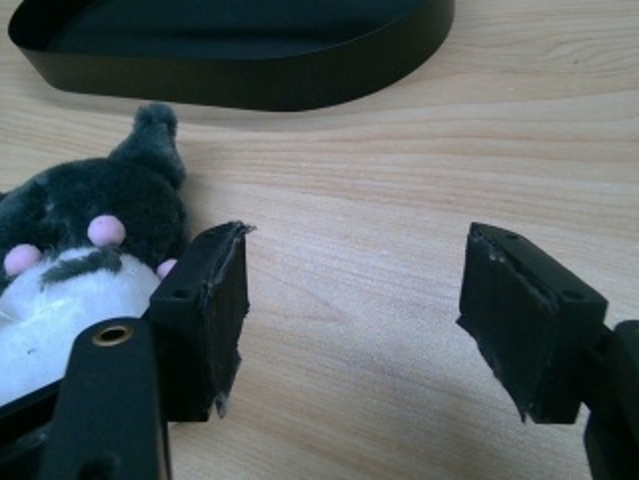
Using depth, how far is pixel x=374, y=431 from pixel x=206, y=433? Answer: About 0.051 m.
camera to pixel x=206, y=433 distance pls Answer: Close to 0.132 m.
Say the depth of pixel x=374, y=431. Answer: Close to 0.122 m.
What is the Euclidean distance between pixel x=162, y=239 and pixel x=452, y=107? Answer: Roughly 0.133 m in a straight line.
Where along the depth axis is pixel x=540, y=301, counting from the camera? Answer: It's 0.071 m away.
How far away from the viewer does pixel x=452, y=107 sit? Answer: 0.191 m, roughly.
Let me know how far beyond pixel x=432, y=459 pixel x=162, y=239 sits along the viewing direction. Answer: It's 0.031 m farther away.
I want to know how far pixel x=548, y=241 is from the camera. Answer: The depth is 0.144 m.
